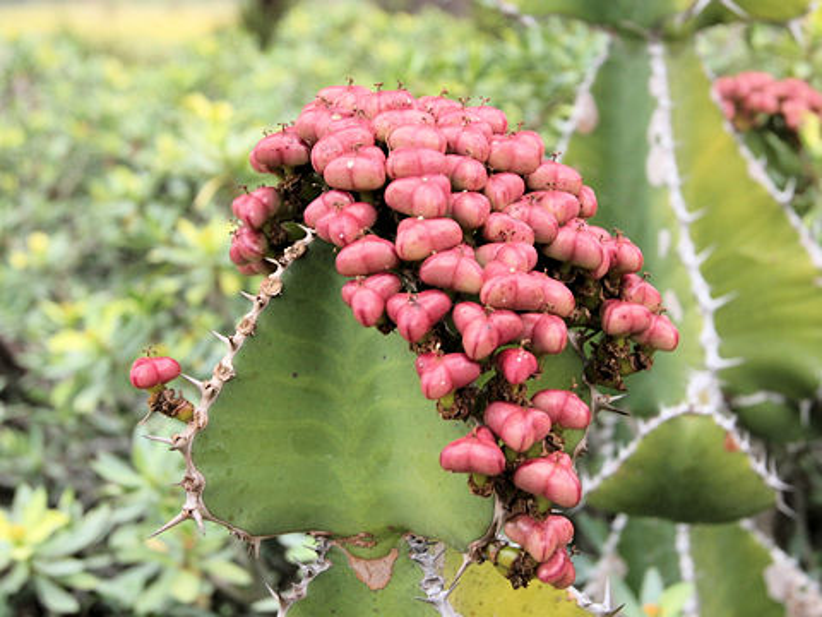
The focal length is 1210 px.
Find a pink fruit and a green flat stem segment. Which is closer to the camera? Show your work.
Pink fruit: at (528, 293), depth ~ 22.3 cm
Green flat stem segment: at (331, 427), depth ~ 26.3 cm
Depths: 22.3 < 26.3
Answer: pink fruit
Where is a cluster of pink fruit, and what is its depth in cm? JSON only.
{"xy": [464, 275], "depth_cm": 22.6}
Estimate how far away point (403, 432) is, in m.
0.258
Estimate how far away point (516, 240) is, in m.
0.237
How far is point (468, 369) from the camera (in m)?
0.220
